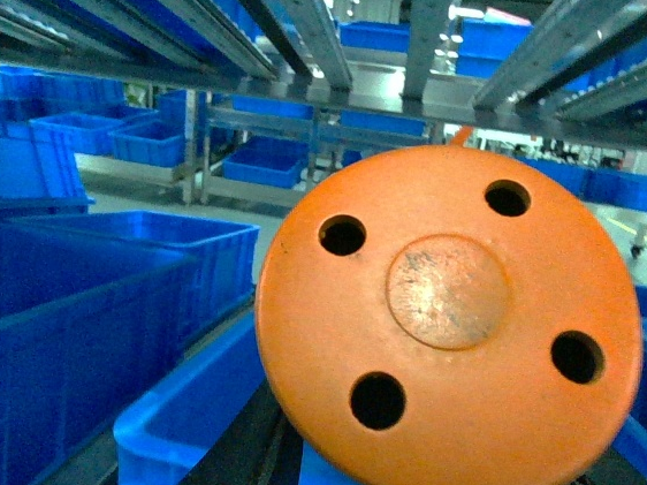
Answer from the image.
range to the orange cap @ (450, 321) ... 6 centimetres
estimated depth of the spot at pixel (515, 304) ... 6 centimetres
the spot at pixel (330, 188) camera range ... 7 centimetres
nearer the camera, the spot at pixel (493, 395) or the spot at pixel (206, 4) ... the spot at pixel (493, 395)
Euclidean the spot at pixel (493, 395)–the spot at pixel (449, 341) ... 1 centimetre
the spot at pixel (449, 341)-the spot at pixel (565, 12) closer to camera ... the spot at pixel (449, 341)
